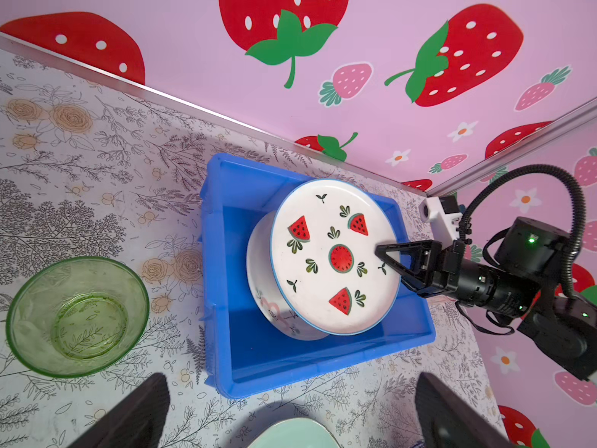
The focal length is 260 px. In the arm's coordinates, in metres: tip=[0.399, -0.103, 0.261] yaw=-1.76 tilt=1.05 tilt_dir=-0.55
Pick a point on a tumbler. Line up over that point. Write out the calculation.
Tumbler: at (77, 317)
Going straight down, the gripper lands at: (171, 386)
Gap right in the image ≈ -0.103 m
Gap up in the image ≈ 0.059 m
Image right, in the arm's axes = (cos(yaw), sin(yaw)) = (cos(-1.76), sin(-1.76)) = (-0.188, -0.982)
Image up, in the arm's axes = (-sin(yaw), cos(yaw)) = (0.982, -0.188)
Move = gap right * image right + gap up * image up = -0.103 * (-0.188, -0.982) + 0.059 * (0.982, -0.188) = (0.077, 0.090) m
Goal = tip + move = (0.399, -0.103) + (0.077, 0.090) = (0.476, -0.013) m
Distance to move = sqrt(0.077^2 + 0.090^2) = 0.118 m
Lined up to begin with (within 0.02 m)? 0.118 >= 0.02, so no
